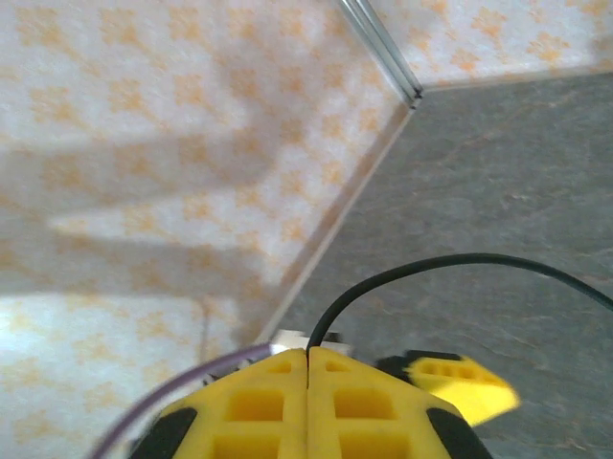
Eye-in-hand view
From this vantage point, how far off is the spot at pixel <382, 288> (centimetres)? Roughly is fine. 56 cm.
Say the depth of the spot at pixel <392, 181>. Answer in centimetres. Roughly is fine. 68 cm.
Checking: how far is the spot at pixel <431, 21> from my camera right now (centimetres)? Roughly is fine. 65 cm.
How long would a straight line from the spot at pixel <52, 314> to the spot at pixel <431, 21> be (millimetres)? 779 mm.
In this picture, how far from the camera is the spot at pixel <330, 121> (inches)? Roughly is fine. 29 in.
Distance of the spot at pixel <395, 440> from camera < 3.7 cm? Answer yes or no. No.
